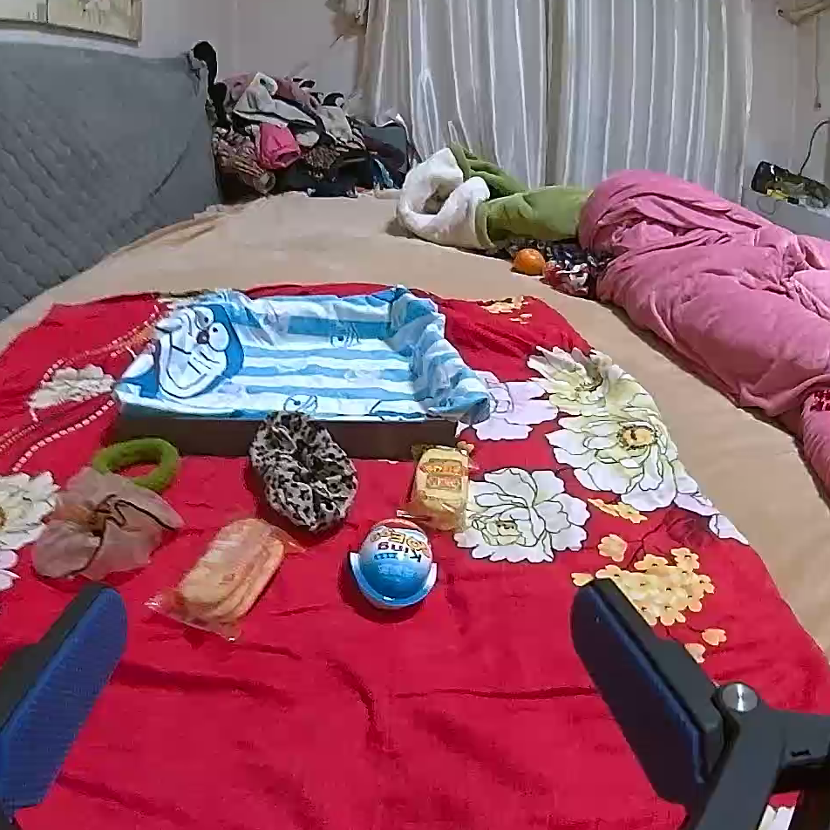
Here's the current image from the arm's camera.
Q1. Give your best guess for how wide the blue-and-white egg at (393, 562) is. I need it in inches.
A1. 2

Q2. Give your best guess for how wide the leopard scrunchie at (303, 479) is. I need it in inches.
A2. 3

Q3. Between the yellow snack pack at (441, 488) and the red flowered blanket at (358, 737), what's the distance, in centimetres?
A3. 20

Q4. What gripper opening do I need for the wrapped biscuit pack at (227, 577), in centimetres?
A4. 4

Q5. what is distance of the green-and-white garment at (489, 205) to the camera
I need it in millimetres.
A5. 1102

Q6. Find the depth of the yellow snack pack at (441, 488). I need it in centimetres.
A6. 39

